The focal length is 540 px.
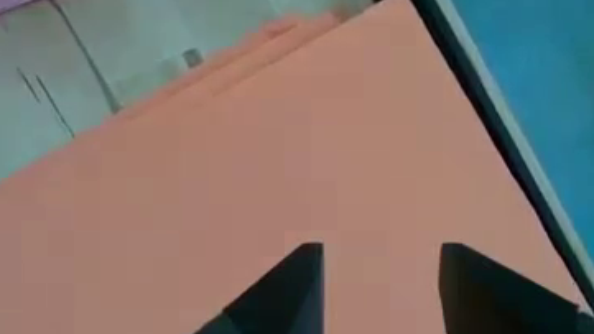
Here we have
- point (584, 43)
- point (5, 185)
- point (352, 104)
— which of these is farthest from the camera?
point (584, 43)

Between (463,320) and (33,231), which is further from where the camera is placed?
(33,231)

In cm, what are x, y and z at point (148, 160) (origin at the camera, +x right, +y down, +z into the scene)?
(-6.8, -0.3, 25.3)

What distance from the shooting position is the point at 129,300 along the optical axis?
243 mm

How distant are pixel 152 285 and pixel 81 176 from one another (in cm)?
5.7

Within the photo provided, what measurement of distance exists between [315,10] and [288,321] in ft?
0.77

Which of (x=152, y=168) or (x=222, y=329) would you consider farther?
(x=152, y=168)

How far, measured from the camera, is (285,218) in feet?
0.87

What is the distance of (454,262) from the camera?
0.09 m

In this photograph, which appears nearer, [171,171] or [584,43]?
[171,171]

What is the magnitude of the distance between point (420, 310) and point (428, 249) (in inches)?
1.27

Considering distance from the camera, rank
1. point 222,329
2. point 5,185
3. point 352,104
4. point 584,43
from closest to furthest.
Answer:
1. point 222,329
2. point 5,185
3. point 352,104
4. point 584,43

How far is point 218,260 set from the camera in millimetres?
254

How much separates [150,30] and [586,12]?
3.139 feet

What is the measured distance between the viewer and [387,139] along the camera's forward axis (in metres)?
0.28

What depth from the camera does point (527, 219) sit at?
291mm

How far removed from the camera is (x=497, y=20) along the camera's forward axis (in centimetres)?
89.9

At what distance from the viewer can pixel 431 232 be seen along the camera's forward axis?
0.28 meters

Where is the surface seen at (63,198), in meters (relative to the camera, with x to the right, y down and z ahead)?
(-0.101, 0.014, 0.240)

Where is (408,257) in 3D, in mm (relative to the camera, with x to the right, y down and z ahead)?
(59, 48, 277)

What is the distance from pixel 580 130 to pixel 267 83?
85.8 cm

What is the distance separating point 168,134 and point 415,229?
134 mm

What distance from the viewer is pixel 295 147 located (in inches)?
10.65
